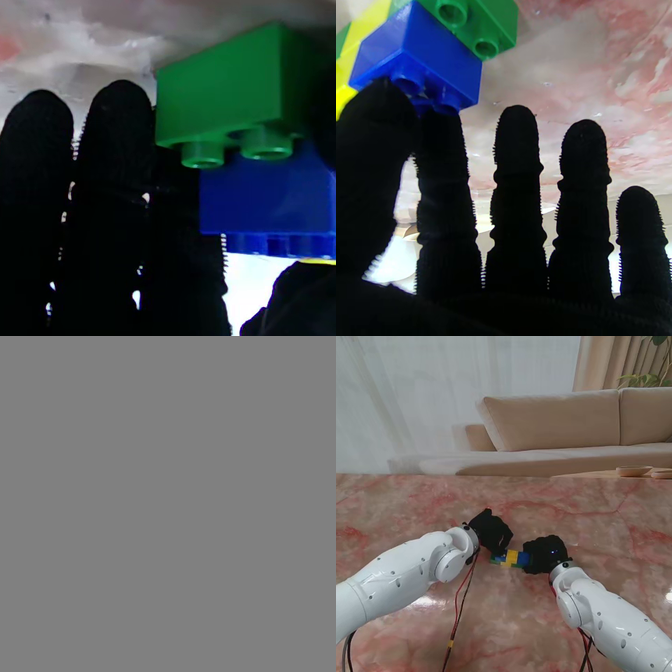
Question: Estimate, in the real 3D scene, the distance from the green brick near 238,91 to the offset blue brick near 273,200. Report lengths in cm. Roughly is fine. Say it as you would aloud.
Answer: Three centimetres

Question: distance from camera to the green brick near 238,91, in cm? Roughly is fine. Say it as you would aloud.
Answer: Nine centimetres

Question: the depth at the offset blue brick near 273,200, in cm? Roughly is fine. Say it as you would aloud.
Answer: Ten centimetres

